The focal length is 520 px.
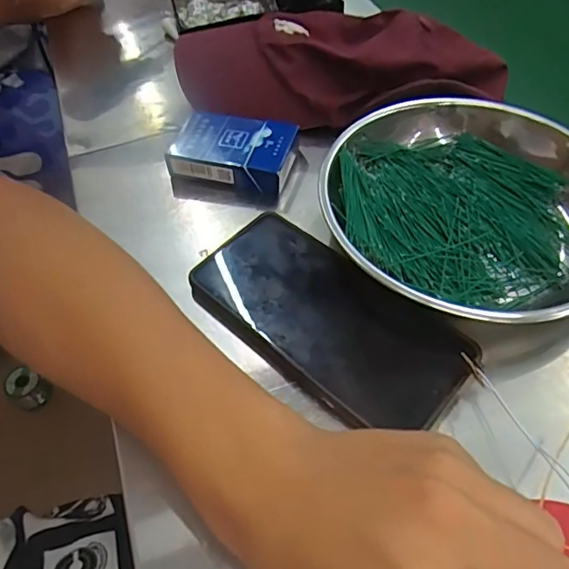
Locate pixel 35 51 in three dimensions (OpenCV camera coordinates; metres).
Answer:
(-0.382, -0.357, 0.756)

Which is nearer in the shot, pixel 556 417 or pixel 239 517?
pixel 239 517

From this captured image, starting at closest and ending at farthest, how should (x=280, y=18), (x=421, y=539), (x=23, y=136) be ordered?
(x=421, y=539) < (x=280, y=18) < (x=23, y=136)

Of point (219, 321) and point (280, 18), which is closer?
point (219, 321)

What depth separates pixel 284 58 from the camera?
40.5 centimetres

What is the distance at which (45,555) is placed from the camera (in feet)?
1.161

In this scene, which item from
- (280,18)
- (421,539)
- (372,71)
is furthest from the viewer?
(280,18)

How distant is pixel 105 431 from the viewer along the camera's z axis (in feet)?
3.671

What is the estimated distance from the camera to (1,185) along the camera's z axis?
0.309m

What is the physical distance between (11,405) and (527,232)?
1049mm

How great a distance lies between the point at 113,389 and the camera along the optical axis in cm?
26.2

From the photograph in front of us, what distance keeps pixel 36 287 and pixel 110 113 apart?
1.597 ft

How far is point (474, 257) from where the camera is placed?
32.6cm

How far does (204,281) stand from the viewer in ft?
1.054

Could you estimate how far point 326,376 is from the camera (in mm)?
286

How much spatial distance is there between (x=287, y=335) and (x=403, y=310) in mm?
69

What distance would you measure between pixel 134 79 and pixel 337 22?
0.316m

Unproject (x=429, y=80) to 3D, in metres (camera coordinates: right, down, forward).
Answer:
(0.111, -0.156, 0.388)

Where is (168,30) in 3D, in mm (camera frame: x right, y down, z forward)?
(-124, -273, 533)

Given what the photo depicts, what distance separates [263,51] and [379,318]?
24.2cm

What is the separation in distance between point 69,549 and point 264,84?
388 millimetres

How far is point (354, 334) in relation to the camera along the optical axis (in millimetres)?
300

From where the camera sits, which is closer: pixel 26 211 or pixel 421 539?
pixel 421 539
